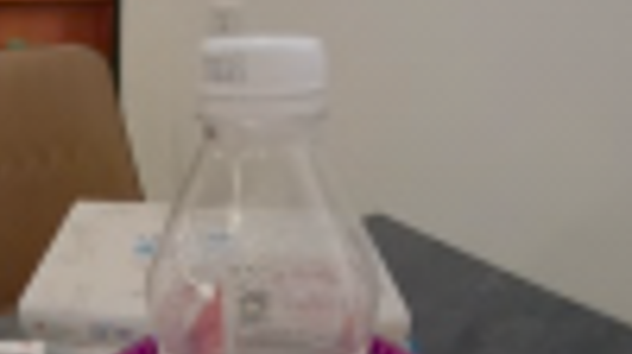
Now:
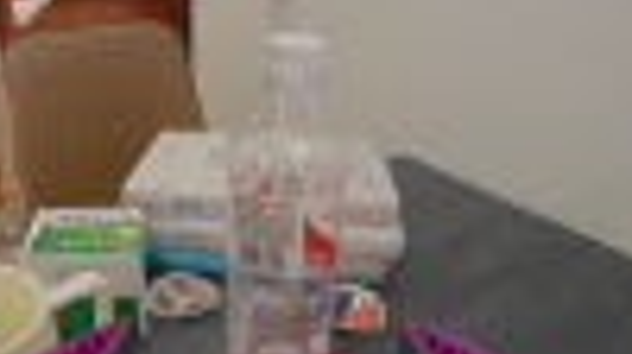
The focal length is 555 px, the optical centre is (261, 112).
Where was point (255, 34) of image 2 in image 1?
[194, 59]
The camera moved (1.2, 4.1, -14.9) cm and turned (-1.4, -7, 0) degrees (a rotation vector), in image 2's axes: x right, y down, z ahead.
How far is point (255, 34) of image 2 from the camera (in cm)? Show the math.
Same point in image 1: (194, 59)
Lens distortion: small
With the camera's turn undone = (194, 59) rotated by (1.4, 7, 0) degrees = (262, 46)
Disparity in y = 46 - 34 = 12 px
Pixels from centre = 46 - 112 = -66 px
Depth = (focal length × move down - pixels from centre × move ahead) / disparity = (555 × 4.1 - (-66) × (-14.9)) / 12 = (2275.5 - 983.4) / 12 = 1292.1 / 12 = 107.7 cm
